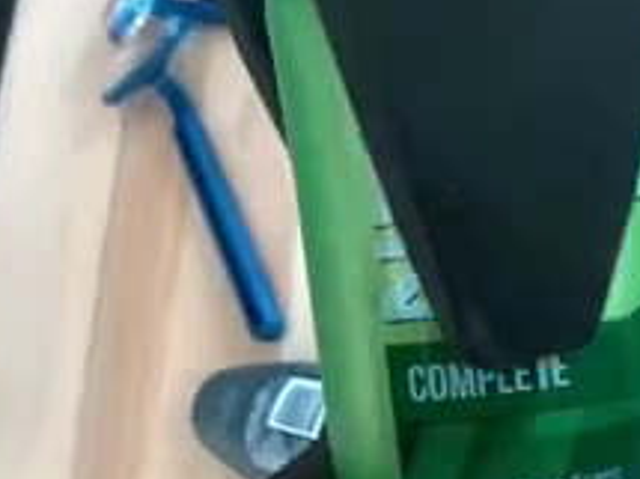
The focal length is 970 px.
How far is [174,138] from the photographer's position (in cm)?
35.0

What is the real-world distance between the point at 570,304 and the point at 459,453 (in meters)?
0.016

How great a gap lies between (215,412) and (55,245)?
0.352 feet

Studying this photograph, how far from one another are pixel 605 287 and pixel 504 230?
0.011 metres

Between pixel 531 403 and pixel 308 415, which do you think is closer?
pixel 531 403

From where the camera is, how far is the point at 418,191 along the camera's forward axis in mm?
67

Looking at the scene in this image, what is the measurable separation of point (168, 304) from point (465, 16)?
0.278 metres

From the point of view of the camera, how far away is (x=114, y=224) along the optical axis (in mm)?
351

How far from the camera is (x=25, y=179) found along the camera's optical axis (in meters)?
0.376

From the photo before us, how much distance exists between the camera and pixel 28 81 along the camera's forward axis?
0.390 meters

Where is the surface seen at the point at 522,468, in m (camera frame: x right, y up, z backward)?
(0.017, -0.019, -0.079)

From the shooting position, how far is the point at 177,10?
1.173ft

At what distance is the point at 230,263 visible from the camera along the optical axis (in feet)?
1.033

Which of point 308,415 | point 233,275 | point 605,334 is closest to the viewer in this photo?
point 605,334

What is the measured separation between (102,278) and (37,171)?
55mm

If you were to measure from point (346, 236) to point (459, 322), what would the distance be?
1.5cm

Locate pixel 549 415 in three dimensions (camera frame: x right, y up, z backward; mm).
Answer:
(19, -15, -79)

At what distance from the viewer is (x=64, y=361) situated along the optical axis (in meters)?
0.345

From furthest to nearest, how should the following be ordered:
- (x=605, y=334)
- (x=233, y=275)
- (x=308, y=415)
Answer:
(x=233, y=275)
(x=308, y=415)
(x=605, y=334)

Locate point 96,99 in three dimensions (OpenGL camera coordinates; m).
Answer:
(-0.080, 0.050, -0.372)

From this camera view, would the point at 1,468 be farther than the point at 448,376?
Yes

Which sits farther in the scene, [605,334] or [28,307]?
[28,307]

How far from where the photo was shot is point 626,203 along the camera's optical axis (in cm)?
7.1
